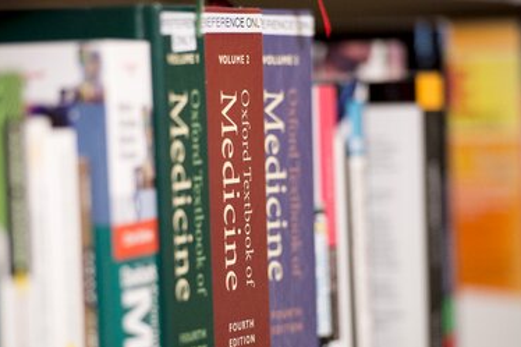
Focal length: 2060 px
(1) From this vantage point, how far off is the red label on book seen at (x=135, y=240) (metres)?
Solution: 1.223 m
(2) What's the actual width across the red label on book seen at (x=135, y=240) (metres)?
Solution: 0.027 m
